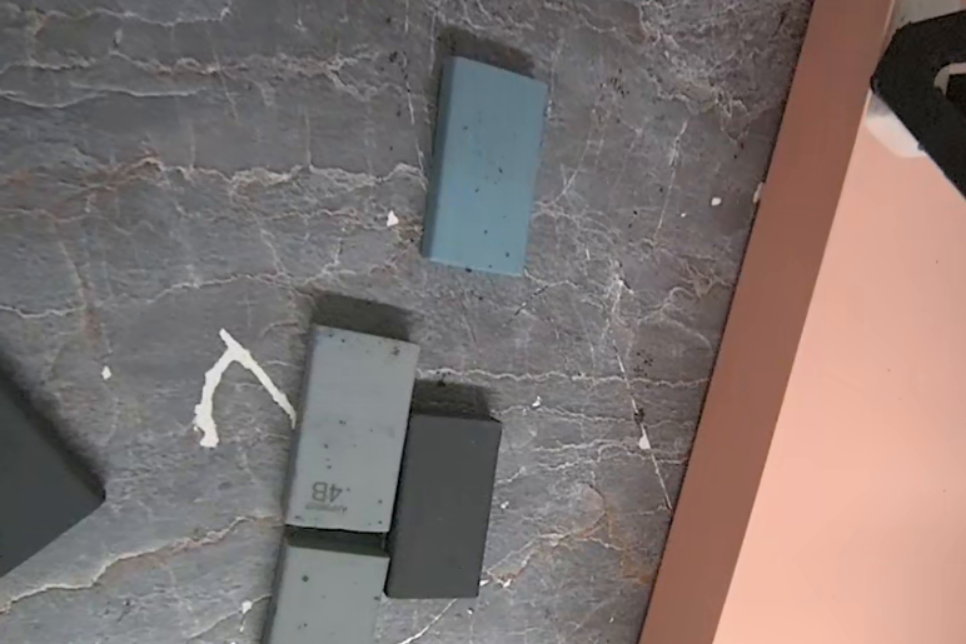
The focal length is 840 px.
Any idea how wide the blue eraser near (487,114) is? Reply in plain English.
Edge to edge, the blue eraser near (487,114) spans 2.5 centimeters.

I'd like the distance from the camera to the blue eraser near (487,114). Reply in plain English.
The blue eraser near (487,114) lies at roughly 19.7 centimeters from the camera.

